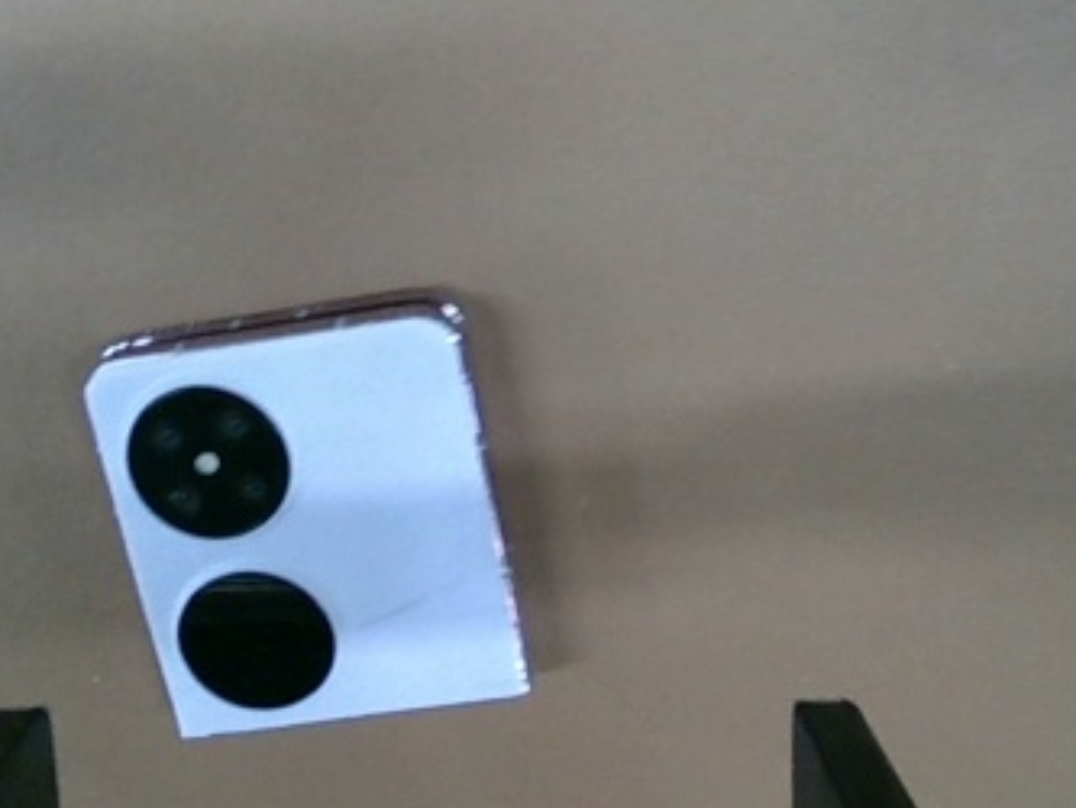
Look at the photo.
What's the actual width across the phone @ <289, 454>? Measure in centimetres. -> 7.2cm
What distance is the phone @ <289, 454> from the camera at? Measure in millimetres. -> 236mm
